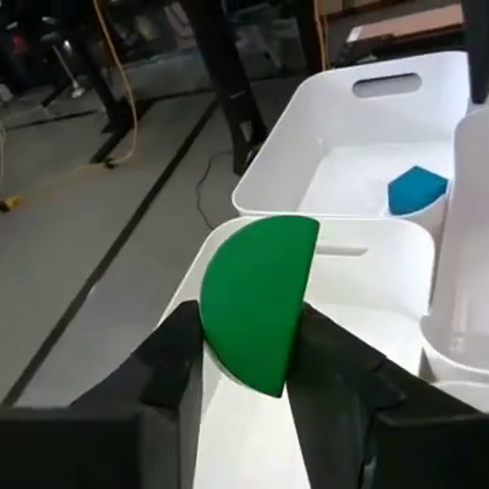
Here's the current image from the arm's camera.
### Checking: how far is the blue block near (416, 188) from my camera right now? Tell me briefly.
The blue block near (416, 188) is at a depth of 328 mm.

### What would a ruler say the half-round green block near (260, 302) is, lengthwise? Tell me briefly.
The overall length of the half-round green block near (260, 302) works out to 36 mm.

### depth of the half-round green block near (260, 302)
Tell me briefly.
The camera sees the half-round green block near (260, 302) at a depth of 92 mm.

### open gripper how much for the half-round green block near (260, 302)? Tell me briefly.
The half-round green block near (260, 302) has a width of 21 mm.

